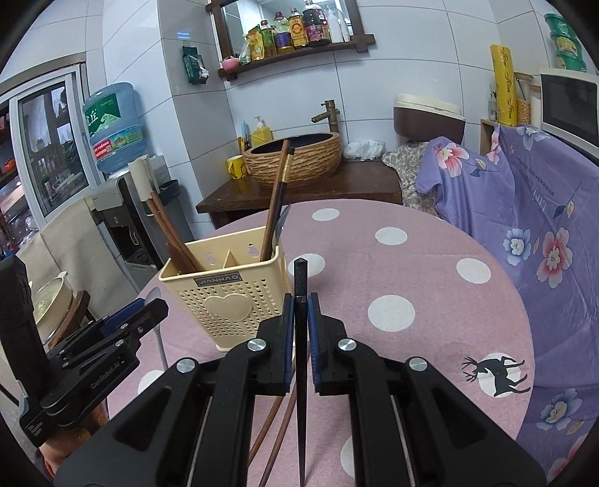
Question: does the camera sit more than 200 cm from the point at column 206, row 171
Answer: no

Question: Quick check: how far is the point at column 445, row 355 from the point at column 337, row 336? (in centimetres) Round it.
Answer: about 25 cm

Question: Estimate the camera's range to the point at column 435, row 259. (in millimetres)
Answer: about 374 mm

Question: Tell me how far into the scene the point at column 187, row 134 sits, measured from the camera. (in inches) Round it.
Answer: about 32 in

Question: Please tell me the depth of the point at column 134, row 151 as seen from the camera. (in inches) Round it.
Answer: about 29 in

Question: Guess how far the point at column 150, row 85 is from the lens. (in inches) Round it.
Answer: about 26 in

